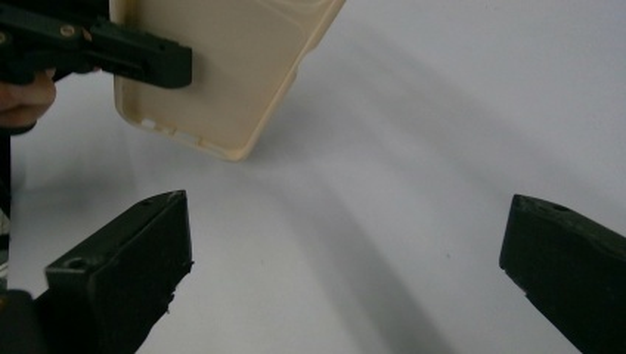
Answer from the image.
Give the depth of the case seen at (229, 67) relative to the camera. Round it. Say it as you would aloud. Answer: Sixteen centimetres.
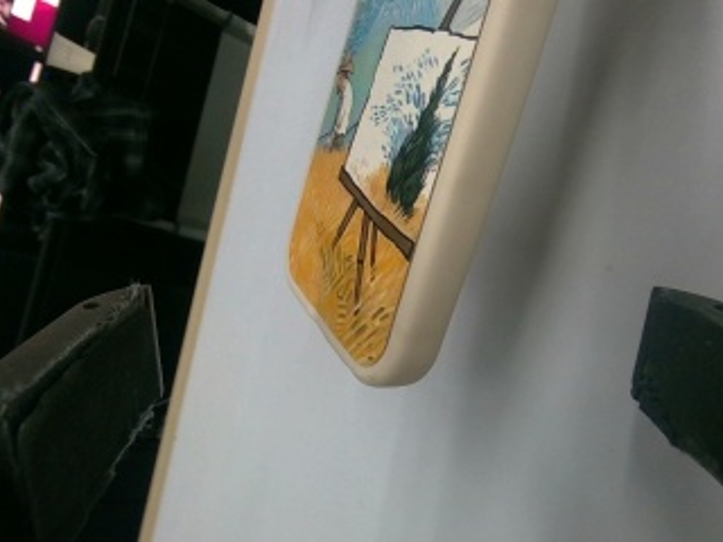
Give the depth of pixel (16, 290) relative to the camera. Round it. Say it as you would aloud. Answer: One hundred eighteen centimetres.
